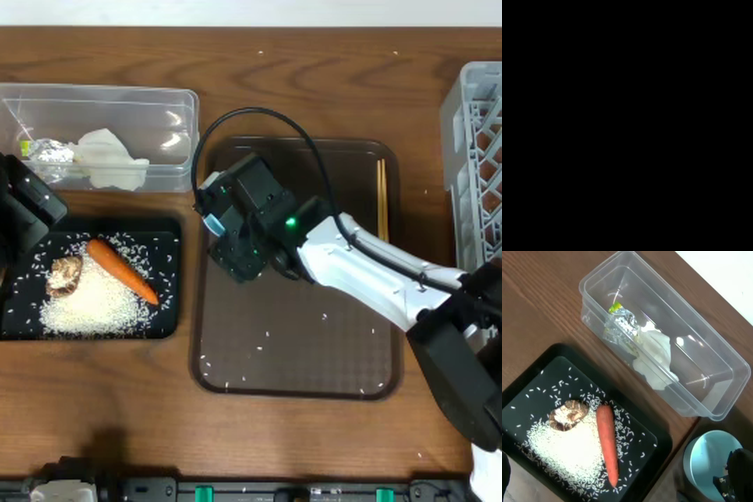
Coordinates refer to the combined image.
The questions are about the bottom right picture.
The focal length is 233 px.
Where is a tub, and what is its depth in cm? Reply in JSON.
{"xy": [704, 372], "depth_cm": 49.6}
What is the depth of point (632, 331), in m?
0.438
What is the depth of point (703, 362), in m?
0.481
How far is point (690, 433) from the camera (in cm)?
46.0
